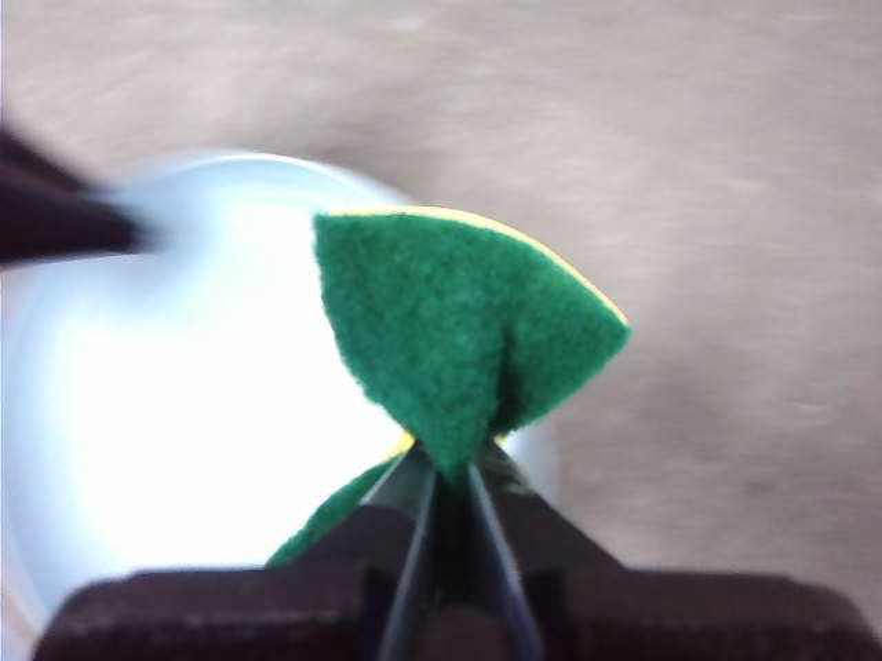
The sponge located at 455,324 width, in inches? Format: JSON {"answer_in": 2}
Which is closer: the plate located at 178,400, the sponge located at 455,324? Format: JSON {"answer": "sponge"}
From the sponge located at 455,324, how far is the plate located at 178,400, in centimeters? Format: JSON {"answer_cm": 20}
